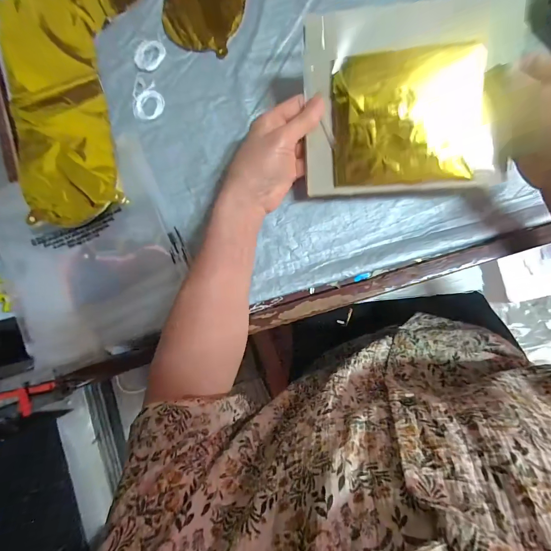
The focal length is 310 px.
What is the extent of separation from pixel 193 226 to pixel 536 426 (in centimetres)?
37.7

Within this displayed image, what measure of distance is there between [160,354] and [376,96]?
33.0cm

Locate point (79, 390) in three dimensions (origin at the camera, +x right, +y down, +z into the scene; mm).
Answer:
(-632, 370, 999)

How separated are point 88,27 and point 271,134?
351mm

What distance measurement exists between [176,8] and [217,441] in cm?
53.4

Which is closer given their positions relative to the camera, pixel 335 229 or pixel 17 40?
pixel 335 229

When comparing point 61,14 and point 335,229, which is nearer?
point 335,229

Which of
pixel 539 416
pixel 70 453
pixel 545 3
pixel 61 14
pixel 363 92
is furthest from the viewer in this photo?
pixel 70 453

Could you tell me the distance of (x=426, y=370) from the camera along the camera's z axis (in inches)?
14.39

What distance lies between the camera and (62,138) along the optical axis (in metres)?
0.411

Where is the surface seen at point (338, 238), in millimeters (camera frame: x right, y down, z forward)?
(77, -45, 376)

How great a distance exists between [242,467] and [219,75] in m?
0.455

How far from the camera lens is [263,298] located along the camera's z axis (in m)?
0.372

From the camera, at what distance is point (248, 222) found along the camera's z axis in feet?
1.034

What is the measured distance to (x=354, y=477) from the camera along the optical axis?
0.687ft

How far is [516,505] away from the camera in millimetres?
176

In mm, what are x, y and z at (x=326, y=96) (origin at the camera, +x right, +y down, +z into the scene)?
(52, -182, 316)

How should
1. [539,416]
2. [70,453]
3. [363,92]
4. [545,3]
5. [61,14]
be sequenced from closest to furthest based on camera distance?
[539,416], [363,92], [545,3], [61,14], [70,453]

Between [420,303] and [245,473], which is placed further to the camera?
[420,303]

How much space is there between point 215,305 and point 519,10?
503mm

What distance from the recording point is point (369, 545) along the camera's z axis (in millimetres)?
172

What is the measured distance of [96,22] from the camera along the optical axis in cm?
42.7

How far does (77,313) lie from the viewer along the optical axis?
1.195 ft
